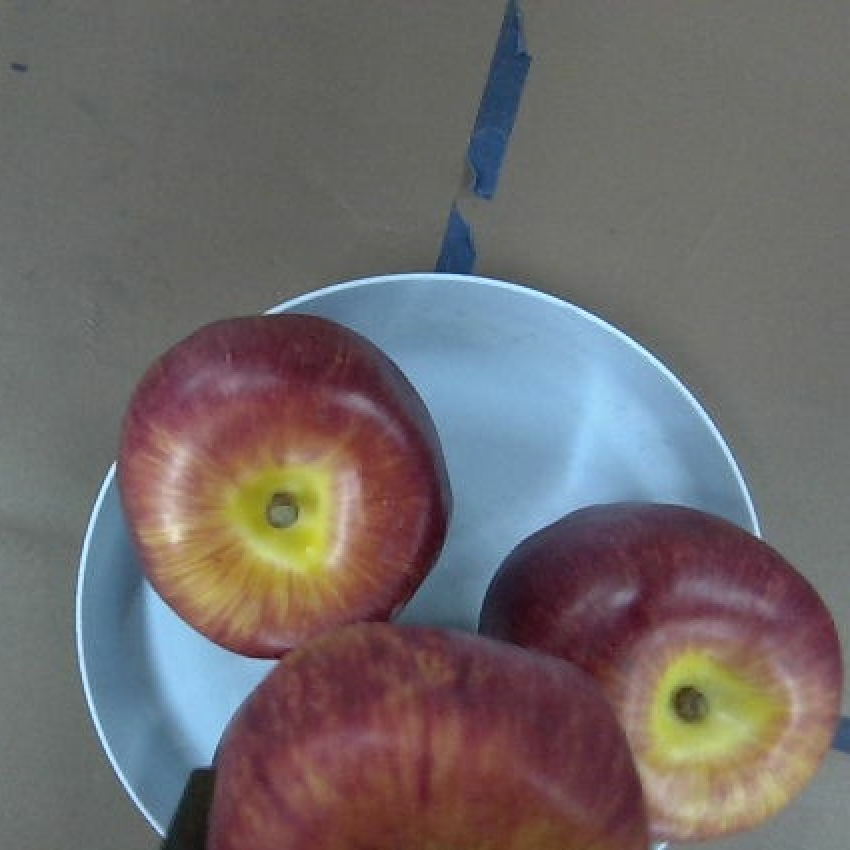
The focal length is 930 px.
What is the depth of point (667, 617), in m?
0.196
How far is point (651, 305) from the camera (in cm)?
25.2
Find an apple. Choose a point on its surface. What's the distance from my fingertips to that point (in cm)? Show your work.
Where the fingertips would meet: at (379, 817), depth ≈ 16.0 cm
Apple: at (429, 795), depth ≈ 10.7 cm
Ahead = object depth - fingertip depth = 10.7 - 16.0 = -5.3 cm
Right of the fingertips ≈ 0.2 cm
Down from the fingertips ≈ -2.2 cm
Distance = √(ahead² + right² + down²) = √((-5.3)² + 0.2² + (-2.2)²) = 5.7 cm
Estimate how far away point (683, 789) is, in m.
0.199
